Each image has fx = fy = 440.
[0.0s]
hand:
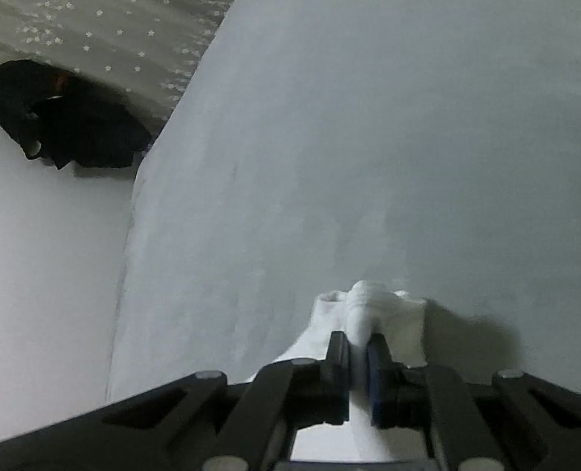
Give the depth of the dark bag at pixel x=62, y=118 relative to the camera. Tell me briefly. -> That's 224.7 centimeters.
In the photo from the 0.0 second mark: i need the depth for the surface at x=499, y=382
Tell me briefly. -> Its depth is about 8.4 centimeters.
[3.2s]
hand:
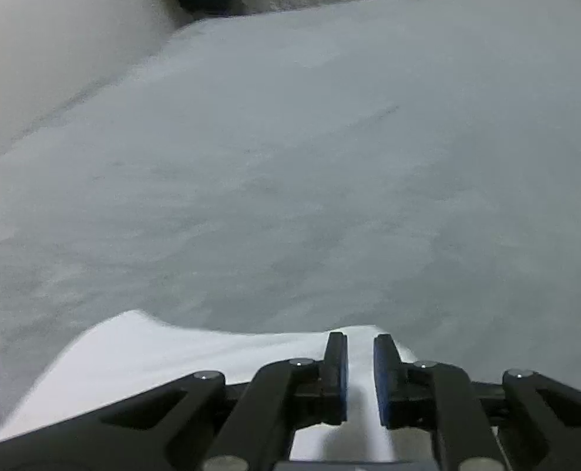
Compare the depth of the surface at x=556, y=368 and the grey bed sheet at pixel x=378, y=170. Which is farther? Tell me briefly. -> The grey bed sheet at pixel x=378, y=170 is further.
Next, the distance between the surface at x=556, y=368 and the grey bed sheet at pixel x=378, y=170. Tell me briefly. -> Roughly 21.8 centimeters in a straight line.
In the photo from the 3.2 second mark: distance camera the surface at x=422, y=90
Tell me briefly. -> Close to 46.6 centimeters.
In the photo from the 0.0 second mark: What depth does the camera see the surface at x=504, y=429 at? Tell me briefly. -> 7.4 centimeters or so.
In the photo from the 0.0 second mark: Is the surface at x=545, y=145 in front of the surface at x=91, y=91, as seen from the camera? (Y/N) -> Y
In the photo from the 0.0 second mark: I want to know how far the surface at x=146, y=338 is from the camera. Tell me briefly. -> The camera is 83.8 centimeters from the surface at x=146, y=338.
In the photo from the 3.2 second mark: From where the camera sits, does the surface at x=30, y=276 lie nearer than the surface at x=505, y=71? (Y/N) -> Y
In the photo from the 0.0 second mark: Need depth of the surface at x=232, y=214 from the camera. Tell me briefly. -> It's roughly 53.4 centimeters from the lens.
